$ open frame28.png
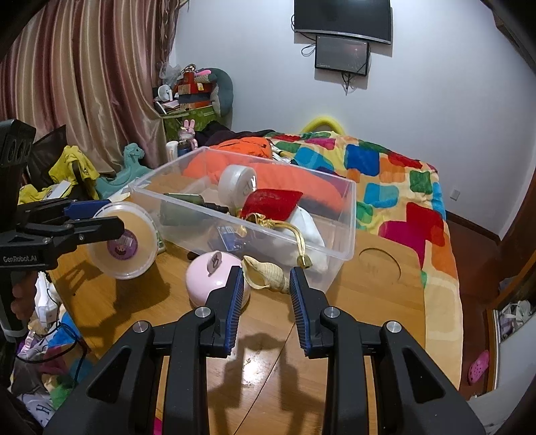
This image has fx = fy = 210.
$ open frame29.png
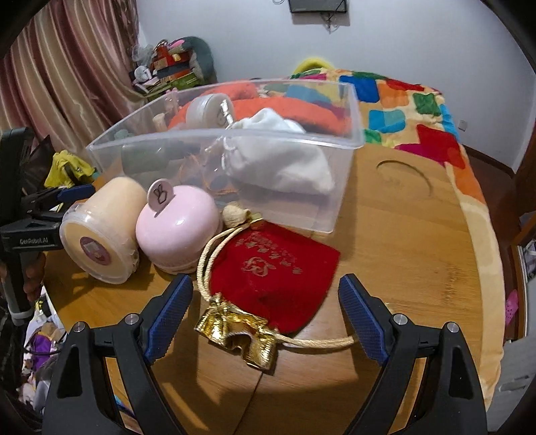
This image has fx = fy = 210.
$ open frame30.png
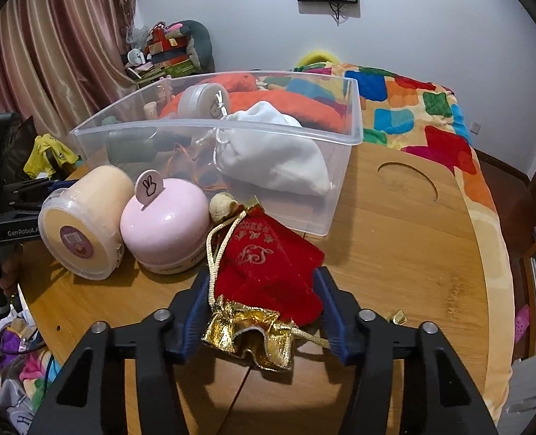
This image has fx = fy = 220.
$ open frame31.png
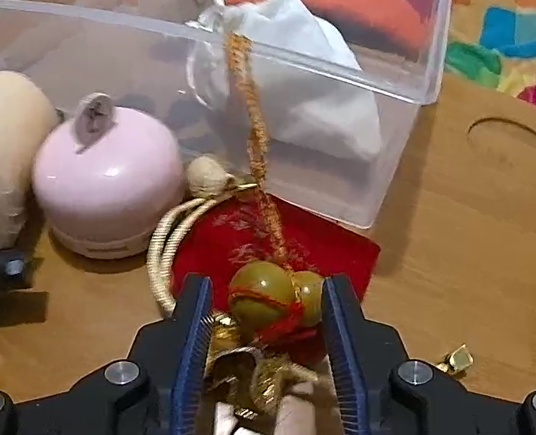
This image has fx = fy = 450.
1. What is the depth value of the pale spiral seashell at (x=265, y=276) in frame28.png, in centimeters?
12.3 centimeters
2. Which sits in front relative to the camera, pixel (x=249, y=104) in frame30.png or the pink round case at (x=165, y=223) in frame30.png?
The pink round case at (x=165, y=223) in frame30.png
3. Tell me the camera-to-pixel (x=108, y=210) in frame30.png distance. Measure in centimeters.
11.9 centimeters
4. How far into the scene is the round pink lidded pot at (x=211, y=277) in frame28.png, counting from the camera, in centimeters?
16.8 centimeters
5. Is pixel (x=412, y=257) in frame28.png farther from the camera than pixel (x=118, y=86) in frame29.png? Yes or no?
No
